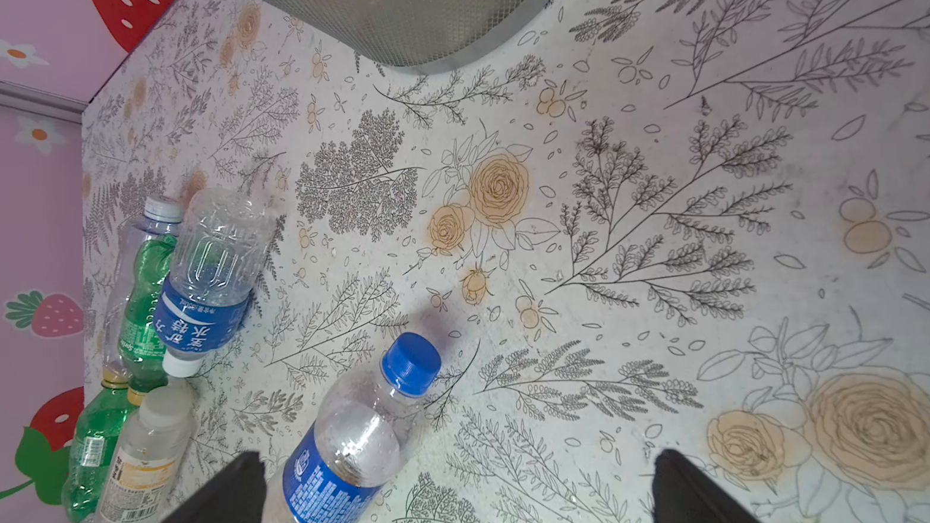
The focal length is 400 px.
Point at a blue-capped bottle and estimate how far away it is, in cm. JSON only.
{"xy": [361, 439], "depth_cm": 21.6}
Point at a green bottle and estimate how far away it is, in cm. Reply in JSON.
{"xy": [107, 412], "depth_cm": 44.3}
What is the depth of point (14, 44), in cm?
56.2
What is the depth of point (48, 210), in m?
0.65
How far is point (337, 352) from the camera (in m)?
0.30
